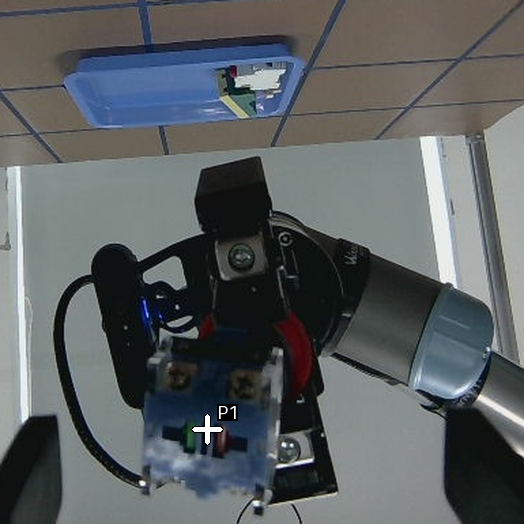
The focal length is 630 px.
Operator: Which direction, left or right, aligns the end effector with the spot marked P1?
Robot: Left.
